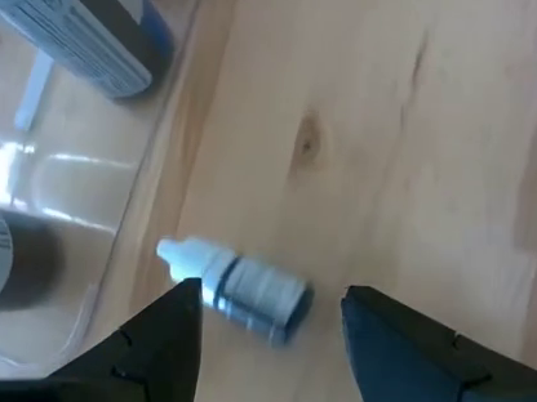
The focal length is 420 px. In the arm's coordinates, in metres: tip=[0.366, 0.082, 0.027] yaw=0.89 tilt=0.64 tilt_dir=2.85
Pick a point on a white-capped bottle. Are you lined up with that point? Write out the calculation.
White-capped bottle: at (242, 289)
Going straight down, the gripper lands at: (287, 302)
Gap right in the image: about -0.015 m
Gap up in the image: about 0.004 m
Image right, in the arm's axes = (cos(yaw), sin(yaw)) = (cos(0.89), sin(0.89)) = (0.629, 0.777)
Image up, in the arm's axes = (-sin(yaw), cos(yaw)) = (-0.777, 0.629)
Move = gap right * image right + gap up * image up = -0.015 * (0.629, 0.777) + 0.004 * (-0.777, 0.629) = (-0.013, -0.009) m
Goal = tip + move = (0.366, 0.082) + (-0.013, -0.009) = (0.353, 0.073) m
Distance to move = sqrt((-0.013)^2 + (-0.009)^2) = 0.016 m
Lined up (within 0.02 m)? 0.016 < 0.02, so yes
